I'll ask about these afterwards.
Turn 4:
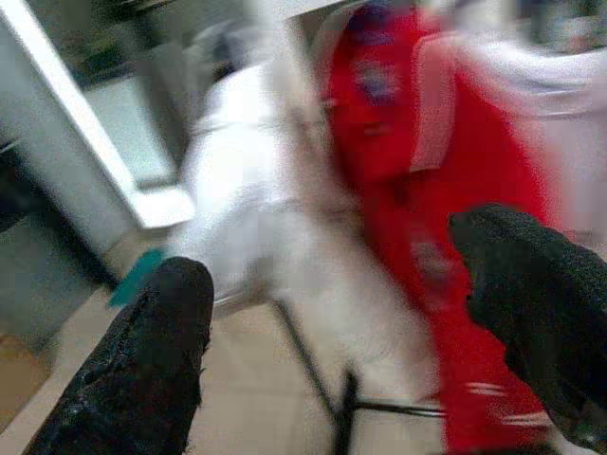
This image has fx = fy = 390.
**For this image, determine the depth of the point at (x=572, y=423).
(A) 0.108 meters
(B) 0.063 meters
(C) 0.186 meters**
B

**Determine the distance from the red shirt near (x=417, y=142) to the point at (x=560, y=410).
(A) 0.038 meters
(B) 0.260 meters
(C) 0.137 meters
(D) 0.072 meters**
B

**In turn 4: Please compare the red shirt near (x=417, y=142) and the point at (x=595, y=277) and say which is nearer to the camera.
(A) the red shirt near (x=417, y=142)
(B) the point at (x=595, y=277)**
B

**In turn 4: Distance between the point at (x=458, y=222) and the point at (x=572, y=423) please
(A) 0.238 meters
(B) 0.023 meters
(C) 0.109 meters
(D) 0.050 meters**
D

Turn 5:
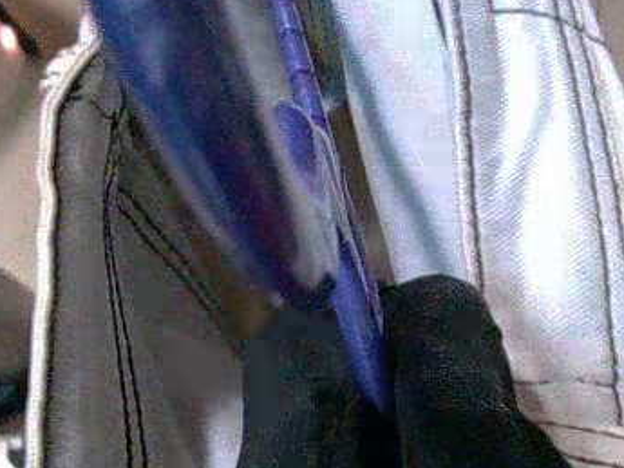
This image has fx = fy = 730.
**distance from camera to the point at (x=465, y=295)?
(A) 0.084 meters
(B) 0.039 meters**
A

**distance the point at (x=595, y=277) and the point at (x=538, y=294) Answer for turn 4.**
0.011 meters

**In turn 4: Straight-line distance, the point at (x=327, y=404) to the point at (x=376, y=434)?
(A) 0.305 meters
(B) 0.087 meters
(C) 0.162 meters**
C

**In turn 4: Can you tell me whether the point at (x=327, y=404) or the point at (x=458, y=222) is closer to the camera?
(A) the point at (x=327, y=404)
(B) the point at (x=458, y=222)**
B

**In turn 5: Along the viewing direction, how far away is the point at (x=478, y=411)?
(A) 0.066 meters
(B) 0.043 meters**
A

